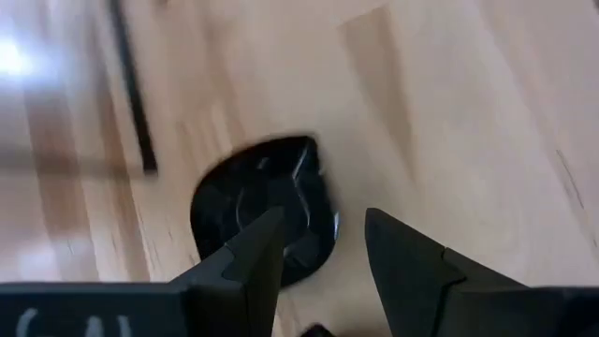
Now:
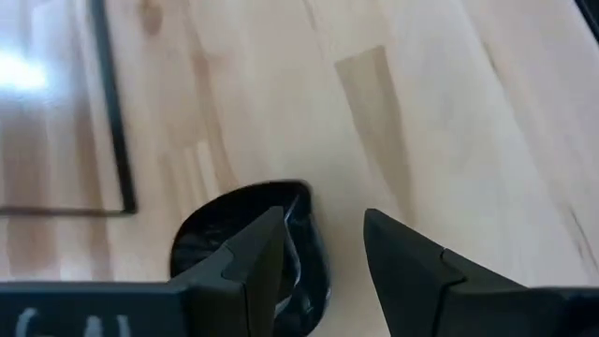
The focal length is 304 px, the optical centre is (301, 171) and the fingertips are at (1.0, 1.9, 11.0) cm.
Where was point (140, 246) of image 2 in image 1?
[162, 204]
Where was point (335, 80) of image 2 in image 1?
[338, 41]
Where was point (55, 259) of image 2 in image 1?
[85, 219]
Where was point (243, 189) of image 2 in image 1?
[255, 146]
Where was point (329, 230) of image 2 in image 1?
[336, 177]
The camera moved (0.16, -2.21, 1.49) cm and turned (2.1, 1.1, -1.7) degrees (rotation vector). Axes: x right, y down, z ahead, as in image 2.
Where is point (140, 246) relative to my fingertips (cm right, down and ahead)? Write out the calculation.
In image 1: (162, 204)
Lens distortion: small
With the camera's turn undone = (162, 204) rotated by (-2.1, -1.1, 1.7) degrees = (153, 211)
Shift in y = 211 - 246 = -35 px
Pixels from centre = 211 - 171 = 40 px
Depth = (focal length * move down - pixels from centre * move ahead) / shift = (304 * (-2.21) - 40 * 1.49) / (-35) = (-671.84 - 59.6) / (-35) = -731.44 / (-35) = 20.9 cm
Right of the camera = (x - centre x) * depth / focal length = (140 - 301) * 20.9 / 304 = -11.1 cm
Down from the camera = (y - centre y) * depth / focal length = (246 - 171) * 20.9 / 304 = 5.2 cm
Offset = (right, down, depth) - fingertips = (-11.1, 5.2, 20.9) - (1.0, 1.9, 11.0) = (-12.1, 3.3, 9.9) cm
Between the fingers? no
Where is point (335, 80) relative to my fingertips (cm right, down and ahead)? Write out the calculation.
In image 1: (338, 41)
Lens distortion: small
With the camera's turn undone = (338, 41) rotated by (-2.1, -1.1, 1.7) degrees = (335, 55)
Shift in y = 55 - 80 = -25 px
Pixels from centre = 55 - 171 = -116 px
Depth = (focal length * move down - pixels from centre * move ahead) / shift = (304 * (-2.21) - (-116) * 1.49) / (-25) = (-671.84 - (-172.84)) / (-25) = -499 / (-25) = 20.0 cm
Right of the camera = (x - centre x) * depth / focal length = (335 - 301) * 20.0 / 304 = 2.2 cm
Down from the camera = (y - centre y) * depth / focal length = (80 - 171) * 20.0 / 304 = -6.0 cm
Offset = (right, down, depth) - fingertips = (2.2, -6.0, 20.0) - (1.0, 1.9, 11.0) = (1.2, -7.9, 9.0) cm
Between the fingers? no
